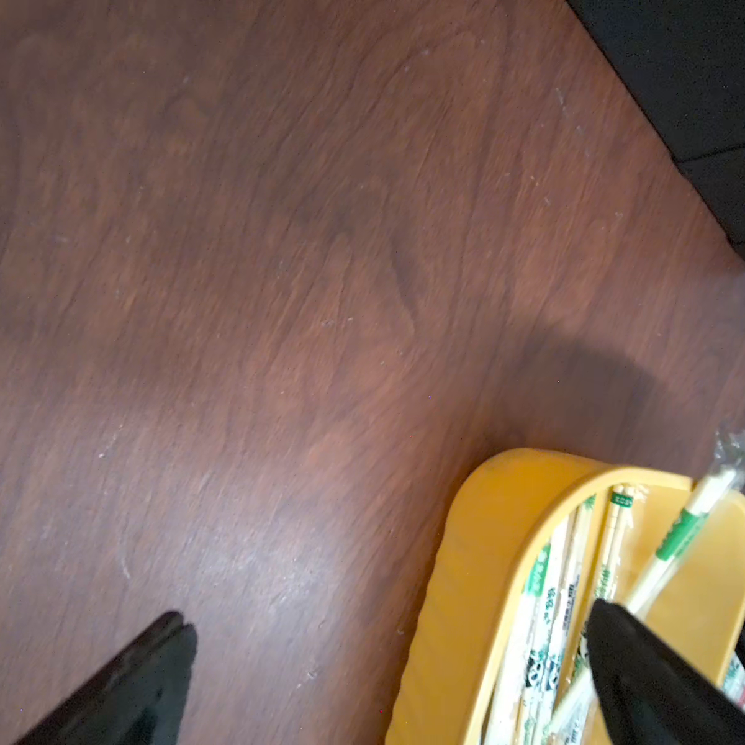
**Give me the fingertip distance to the shallow yellow plastic storage box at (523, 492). Report lengths in mm.**
About 85 millimeters

